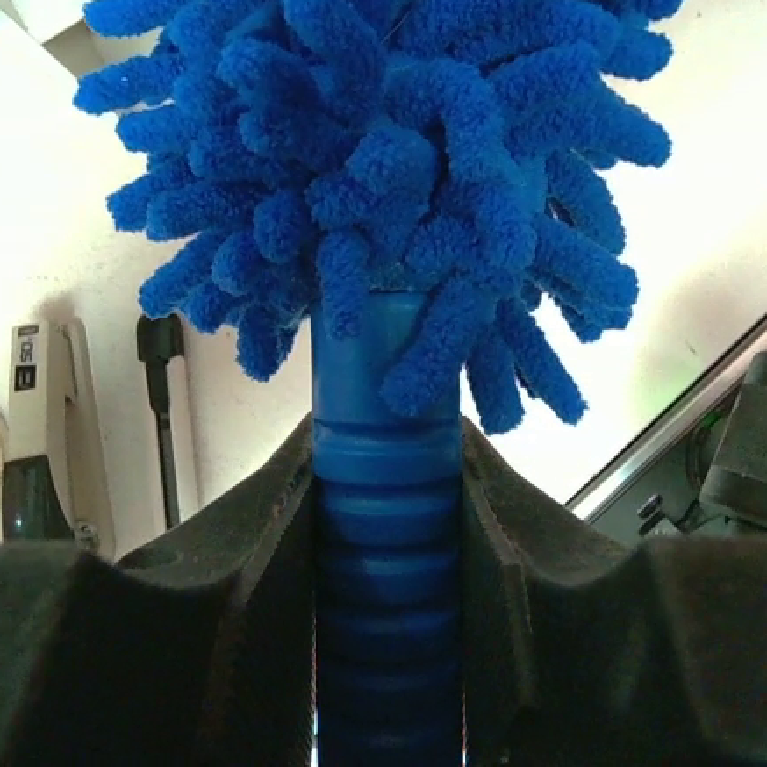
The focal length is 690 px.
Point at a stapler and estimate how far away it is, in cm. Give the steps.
Location: (53, 481)
Edges: (7, 439), (100, 439)
Apparent size = 100 − 7 = 93 px
Physical size ≈ 5.3 cm
Depth = focal length × physical size ÷ apparent size = 690 × 5.3 ÷ 93 = 39.3 cm
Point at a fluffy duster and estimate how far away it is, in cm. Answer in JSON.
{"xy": [369, 107], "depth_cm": 9.5}
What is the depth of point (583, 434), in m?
0.390
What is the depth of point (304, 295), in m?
0.107
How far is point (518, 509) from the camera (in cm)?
9.2
